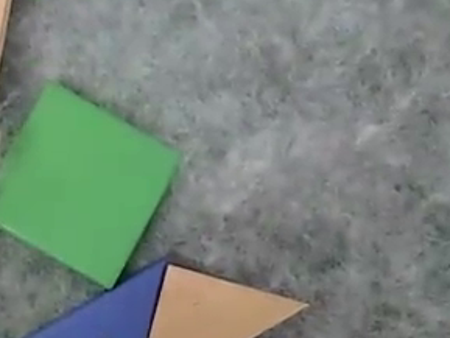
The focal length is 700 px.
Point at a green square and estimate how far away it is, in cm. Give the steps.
Pixel: (81, 184)
Edge pixels: (12, 147), (148, 222)
Span in pixels = sqrt((148 - 12)^2 + (222 - 147)^2) = 155 px
Real span ≈ 3.6 cm
Distance from the camera = focal length * real span / span in pixels = 700 * 3.6 / 155 = 16.3 cm
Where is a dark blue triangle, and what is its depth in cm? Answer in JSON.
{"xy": [120, 315], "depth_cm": 16.2}
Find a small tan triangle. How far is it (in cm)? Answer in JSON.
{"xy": [206, 315], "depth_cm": 16.5}
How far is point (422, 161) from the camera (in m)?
0.181
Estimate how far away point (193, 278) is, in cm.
16.4
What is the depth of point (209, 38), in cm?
17.2
